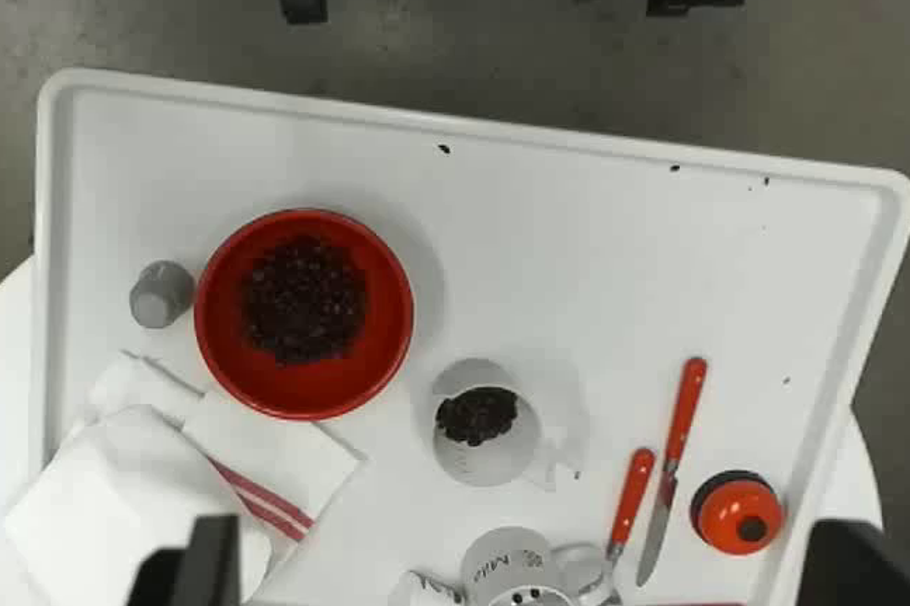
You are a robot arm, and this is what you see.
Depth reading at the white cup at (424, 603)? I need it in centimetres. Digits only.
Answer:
89.8
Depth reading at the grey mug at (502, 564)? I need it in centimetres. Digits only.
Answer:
86.7
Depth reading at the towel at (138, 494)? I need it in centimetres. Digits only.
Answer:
81.8
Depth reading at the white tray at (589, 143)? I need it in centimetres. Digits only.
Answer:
75.8
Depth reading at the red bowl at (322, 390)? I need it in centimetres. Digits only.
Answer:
82.5
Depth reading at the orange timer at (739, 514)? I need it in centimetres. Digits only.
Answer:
80.8
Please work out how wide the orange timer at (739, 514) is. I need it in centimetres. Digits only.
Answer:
6.7
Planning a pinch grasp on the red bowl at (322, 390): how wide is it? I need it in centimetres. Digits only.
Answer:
16.9
